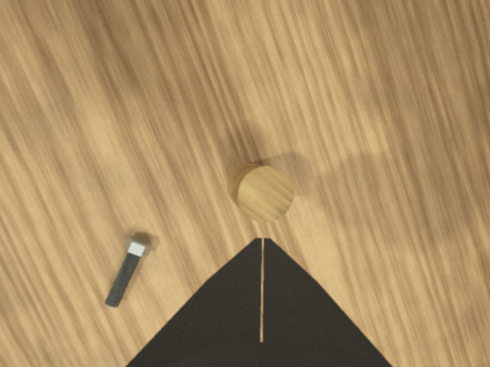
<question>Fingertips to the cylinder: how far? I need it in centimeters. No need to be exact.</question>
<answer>Roughly 8 centimeters.</answer>
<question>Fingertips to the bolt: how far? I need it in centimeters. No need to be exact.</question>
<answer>Roughly 16 centimeters.</answer>
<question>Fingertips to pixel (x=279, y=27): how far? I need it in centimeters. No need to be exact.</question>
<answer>Roughly 22 centimeters.</answer>
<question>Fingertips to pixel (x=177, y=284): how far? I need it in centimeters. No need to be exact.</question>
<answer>Roughly 16 centimeters.</answer>
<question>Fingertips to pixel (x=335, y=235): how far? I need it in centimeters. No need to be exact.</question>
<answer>Roughly 18 centimeters.</answer>
